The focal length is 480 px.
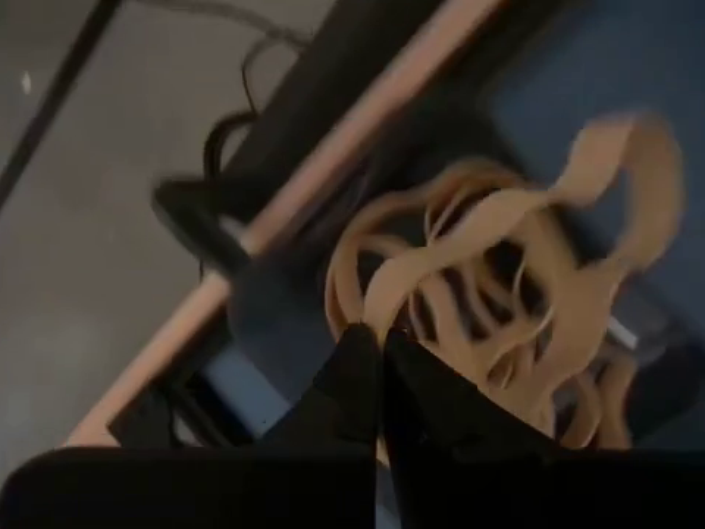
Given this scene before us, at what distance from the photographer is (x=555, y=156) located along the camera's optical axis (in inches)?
9.12

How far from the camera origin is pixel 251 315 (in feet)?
0.908

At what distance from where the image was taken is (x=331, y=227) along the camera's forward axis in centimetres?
25.2

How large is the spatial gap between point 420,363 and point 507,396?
0.144 metres

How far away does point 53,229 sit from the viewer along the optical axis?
1.511m

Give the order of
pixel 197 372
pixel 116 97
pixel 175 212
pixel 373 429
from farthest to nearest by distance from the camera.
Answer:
pixel 116 97 → pixel 197 372 → pixel 175 212 → pixel 373 429

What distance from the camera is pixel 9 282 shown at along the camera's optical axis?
1.624 meters

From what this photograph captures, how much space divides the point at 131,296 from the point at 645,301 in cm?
147.4

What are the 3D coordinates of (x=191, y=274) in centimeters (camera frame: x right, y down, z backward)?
(-46.5, 2.8, -135.8)

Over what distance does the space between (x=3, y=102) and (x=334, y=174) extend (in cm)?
173.6

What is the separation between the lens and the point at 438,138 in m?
0.242

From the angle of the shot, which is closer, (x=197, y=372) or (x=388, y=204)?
(x=388, y=204)

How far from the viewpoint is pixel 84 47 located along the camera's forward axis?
1356mm

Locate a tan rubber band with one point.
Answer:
(511, 206)

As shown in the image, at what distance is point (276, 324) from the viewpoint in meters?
0.281

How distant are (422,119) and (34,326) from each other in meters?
1.819

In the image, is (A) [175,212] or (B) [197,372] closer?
(A) [175,212]

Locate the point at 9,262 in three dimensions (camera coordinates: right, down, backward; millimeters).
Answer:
(-1194, -8, -1607)
